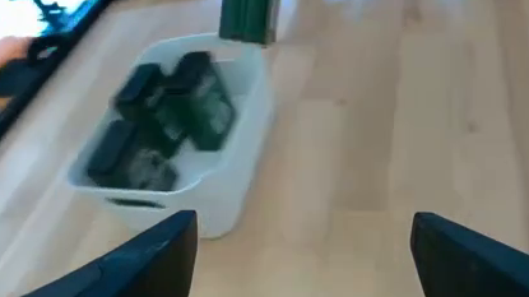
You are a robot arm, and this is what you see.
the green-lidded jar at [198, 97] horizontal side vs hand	Left.
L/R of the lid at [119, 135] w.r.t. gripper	Left.
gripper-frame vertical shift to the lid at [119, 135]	1.8 inches down.
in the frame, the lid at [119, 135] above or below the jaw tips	Above.
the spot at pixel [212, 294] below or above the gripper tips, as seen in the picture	Below.
